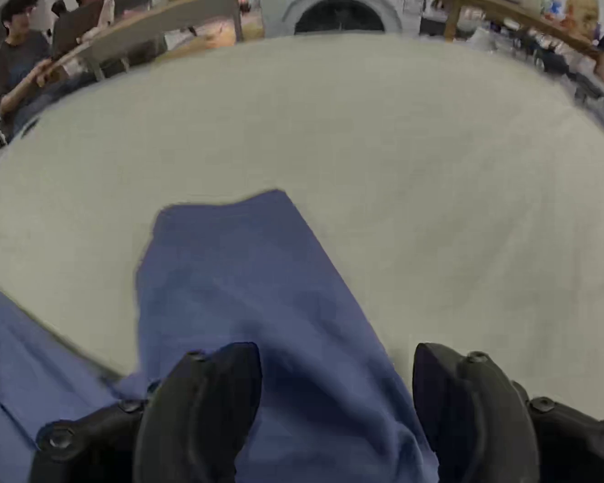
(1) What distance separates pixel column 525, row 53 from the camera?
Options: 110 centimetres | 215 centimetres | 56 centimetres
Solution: 215 centimetres
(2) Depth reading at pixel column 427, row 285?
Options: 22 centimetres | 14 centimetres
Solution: 14 centimetres
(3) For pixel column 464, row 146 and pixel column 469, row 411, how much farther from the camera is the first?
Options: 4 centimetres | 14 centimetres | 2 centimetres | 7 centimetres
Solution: 14 centimetres
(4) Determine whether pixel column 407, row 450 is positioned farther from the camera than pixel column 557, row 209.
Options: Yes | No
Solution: No
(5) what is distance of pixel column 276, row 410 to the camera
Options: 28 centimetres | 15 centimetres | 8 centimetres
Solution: 15 centimetres
